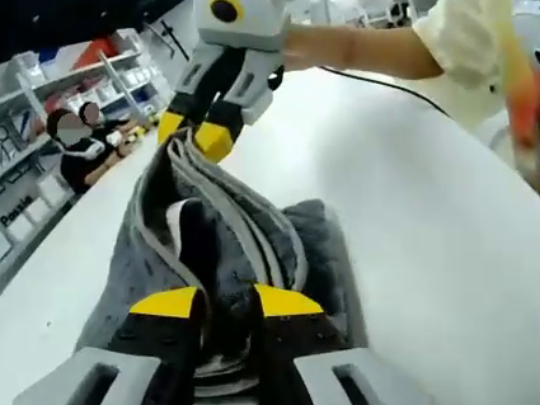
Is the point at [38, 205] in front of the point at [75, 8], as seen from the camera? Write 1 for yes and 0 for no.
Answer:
1
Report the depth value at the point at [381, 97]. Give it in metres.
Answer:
0.37 m
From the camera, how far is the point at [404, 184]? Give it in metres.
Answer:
0.22 m
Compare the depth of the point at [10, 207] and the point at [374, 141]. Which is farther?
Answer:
the point at [10, 207]
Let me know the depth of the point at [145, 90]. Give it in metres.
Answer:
4.09 m
